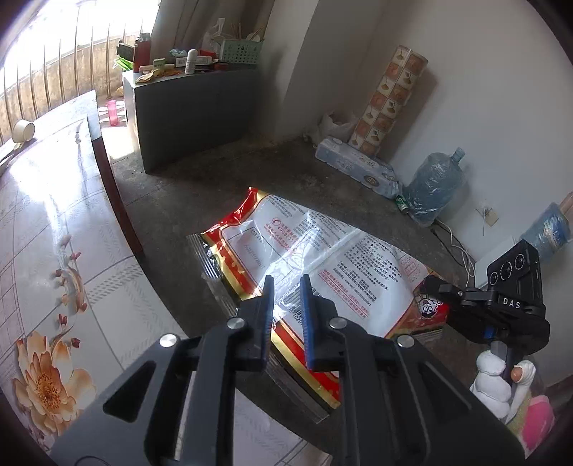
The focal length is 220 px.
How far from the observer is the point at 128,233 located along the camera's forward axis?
528mm

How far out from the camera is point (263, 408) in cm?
43.7

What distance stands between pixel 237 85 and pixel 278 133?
0.38 metres

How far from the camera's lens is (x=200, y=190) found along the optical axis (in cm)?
82.4

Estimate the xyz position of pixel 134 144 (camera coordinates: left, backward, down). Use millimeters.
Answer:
(704, -771, -381)

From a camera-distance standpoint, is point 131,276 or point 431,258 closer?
point 131,276

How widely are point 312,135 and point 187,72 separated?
2.806 ft

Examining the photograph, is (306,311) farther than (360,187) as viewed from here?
No

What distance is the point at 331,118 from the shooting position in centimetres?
128.2

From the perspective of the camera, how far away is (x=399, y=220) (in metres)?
1.09

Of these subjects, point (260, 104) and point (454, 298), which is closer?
point (454, 298)

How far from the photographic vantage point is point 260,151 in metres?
1.09

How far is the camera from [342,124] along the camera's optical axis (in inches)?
49.68

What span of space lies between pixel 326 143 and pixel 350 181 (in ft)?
0.83

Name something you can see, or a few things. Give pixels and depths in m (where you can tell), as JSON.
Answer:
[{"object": "water jug", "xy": [433, 190]}, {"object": "paper cup", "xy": [23, 131]}, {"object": "floral table", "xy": [54, 215]}, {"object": "patterned roll", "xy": [390, 97], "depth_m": 0.920}, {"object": "grey cabinet", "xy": [193, 104], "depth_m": 0.728}, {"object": "tissue pack", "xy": [358, 165], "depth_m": 1.118}]

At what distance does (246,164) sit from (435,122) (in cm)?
112.9

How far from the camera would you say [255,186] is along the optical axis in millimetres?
923

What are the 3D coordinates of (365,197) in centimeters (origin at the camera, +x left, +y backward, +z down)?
(-40.6, -110.9, -16.4)
